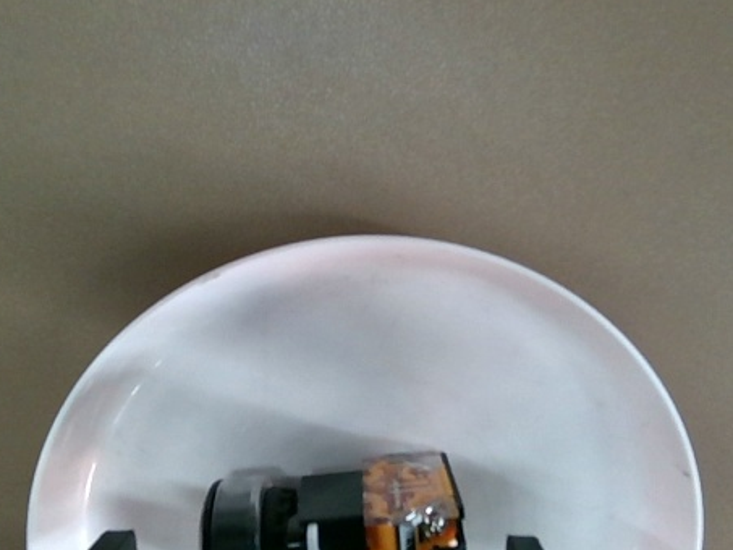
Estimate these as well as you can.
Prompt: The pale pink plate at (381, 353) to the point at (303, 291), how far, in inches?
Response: roughly 1.1 in

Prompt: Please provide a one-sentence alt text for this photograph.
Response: A black and orange object with a clear covering rests on a pale round dish against a brown surface.

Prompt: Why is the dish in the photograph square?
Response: The dish is not square; its rim is rounded.

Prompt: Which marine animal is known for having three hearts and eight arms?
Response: The octopus

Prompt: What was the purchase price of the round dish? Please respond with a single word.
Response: Unknown

